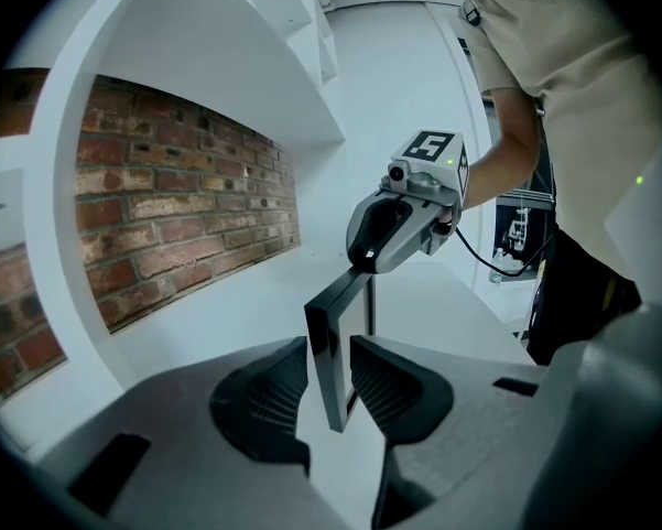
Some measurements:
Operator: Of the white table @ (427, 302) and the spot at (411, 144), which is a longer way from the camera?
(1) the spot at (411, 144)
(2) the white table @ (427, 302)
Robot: (2)
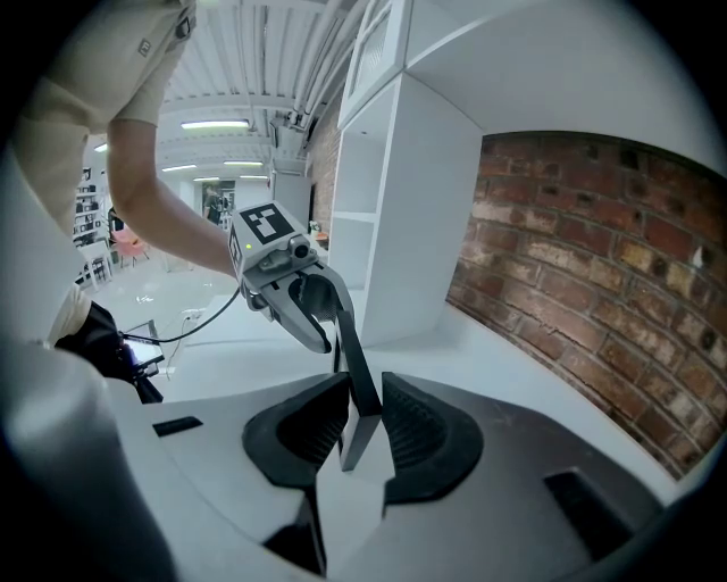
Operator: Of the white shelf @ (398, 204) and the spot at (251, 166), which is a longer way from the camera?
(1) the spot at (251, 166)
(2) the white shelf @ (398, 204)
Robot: (1)
